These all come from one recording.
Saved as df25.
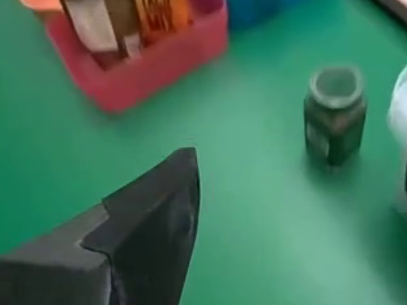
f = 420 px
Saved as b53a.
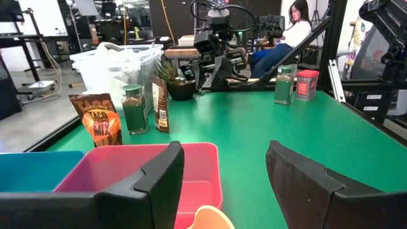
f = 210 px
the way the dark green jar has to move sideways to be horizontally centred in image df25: left.
